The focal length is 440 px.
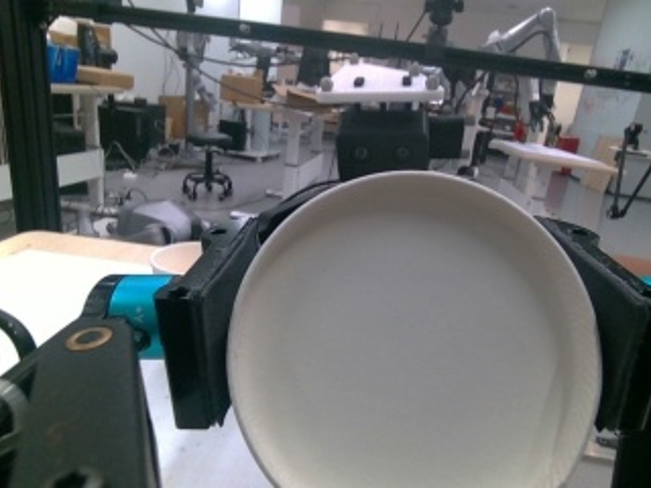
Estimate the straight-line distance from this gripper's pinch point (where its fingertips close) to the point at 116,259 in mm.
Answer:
544

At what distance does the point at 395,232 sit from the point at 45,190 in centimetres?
141.2

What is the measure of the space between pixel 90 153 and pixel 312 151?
1.381m

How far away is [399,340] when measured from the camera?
0.271ft

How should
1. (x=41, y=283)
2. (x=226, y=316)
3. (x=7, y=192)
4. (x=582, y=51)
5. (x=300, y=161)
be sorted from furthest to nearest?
1. (x=582, y=51)
2. (x=300, y=161)
3. (x=7, y=192)
4. (x=41, y=283)
5. (x=226, y=316)

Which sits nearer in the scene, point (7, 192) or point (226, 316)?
point (226, 316)

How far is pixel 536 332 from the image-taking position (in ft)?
0.263

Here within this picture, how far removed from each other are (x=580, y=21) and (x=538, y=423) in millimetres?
5449

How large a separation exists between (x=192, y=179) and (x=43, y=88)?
2.118m

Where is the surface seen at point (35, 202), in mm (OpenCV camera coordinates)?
(-790, -114, 1255)

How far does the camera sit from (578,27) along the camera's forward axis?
4317mm

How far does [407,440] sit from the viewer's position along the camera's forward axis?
0.079 metres

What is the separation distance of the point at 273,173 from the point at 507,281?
4.222m

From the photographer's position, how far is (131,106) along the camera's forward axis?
3518mm

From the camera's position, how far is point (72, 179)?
2.413 meters

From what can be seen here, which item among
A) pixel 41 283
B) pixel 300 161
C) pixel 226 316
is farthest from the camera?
pixel 300 161

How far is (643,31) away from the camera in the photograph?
13.360 ft

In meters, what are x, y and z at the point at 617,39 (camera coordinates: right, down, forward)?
(2.926, -2.051, 4.203)

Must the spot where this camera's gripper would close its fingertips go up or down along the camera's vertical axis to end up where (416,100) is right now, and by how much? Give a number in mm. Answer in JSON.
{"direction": "up", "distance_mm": 67}

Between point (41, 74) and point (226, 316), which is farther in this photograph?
point (41, 74)

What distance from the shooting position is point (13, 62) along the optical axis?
3.715 ft

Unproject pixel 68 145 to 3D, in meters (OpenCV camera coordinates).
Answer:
(-1.385, -0.533, 2.468)

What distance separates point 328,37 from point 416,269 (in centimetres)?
104.4

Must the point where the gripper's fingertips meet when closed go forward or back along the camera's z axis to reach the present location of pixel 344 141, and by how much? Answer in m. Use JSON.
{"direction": "forward", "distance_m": 0.073}

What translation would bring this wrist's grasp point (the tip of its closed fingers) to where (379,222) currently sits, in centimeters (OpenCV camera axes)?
(-0.7, -1.2, -2.7)

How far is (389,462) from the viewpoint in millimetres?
79
